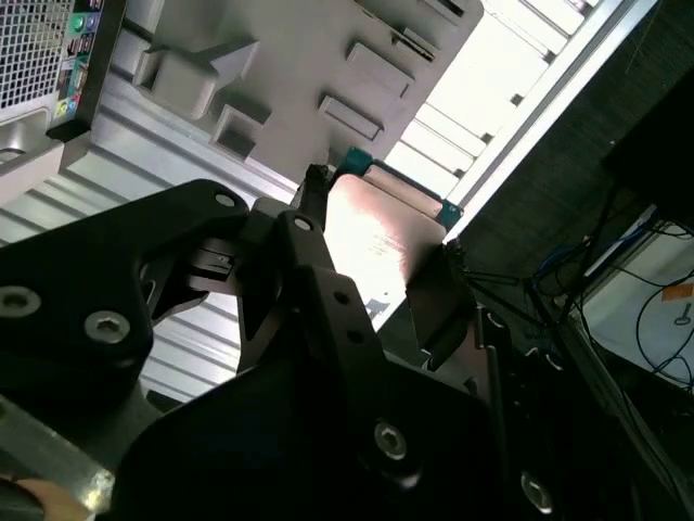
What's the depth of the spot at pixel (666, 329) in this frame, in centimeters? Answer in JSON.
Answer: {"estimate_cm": 139.5}
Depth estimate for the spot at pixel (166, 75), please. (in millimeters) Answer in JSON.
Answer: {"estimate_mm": 231}
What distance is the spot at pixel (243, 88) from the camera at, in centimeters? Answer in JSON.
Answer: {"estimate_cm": 36.7}
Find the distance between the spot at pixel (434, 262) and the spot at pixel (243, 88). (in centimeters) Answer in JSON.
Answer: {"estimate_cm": 28.8}
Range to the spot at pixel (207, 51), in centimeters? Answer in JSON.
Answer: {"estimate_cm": 26.1}
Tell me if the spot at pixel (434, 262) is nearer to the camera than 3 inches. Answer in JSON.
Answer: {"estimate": false}
